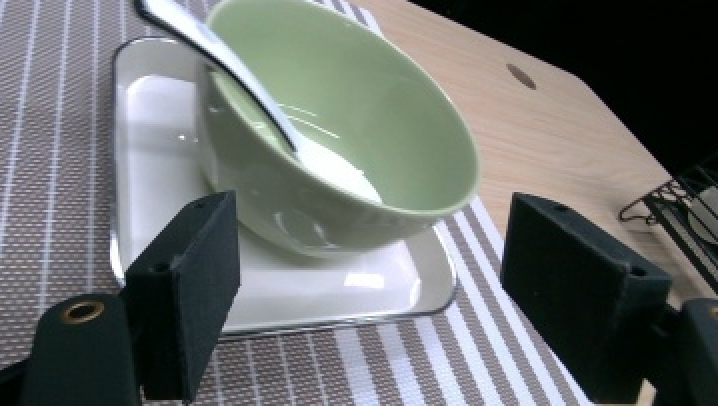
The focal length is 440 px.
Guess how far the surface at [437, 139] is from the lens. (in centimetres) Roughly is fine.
approx. 21 cm
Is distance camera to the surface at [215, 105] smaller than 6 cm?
no
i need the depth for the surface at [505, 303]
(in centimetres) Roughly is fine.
approx. 25 cm
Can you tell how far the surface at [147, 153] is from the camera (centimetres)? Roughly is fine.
approx. 18 cm
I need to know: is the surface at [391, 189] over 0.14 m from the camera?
yes
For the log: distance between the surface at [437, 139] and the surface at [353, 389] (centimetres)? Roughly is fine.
approx. 12 cm
